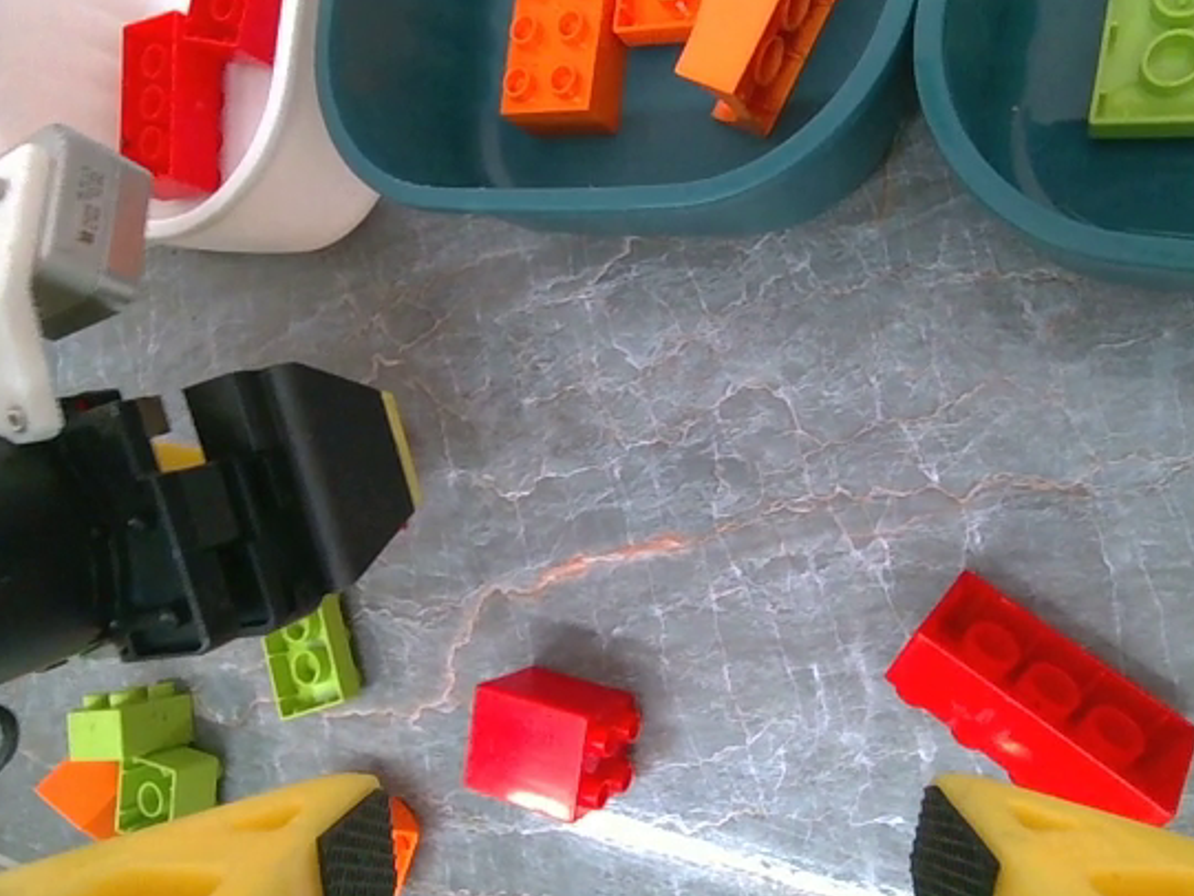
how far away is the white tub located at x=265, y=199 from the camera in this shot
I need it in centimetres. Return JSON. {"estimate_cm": 25.9}
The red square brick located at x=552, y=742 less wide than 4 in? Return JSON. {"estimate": true}
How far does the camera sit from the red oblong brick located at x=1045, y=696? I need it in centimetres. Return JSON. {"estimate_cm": 19.5}
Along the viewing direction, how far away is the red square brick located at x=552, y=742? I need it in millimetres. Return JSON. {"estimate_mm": 244}
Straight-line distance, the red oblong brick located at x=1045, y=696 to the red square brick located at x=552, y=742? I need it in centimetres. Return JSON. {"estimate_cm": 13.0}
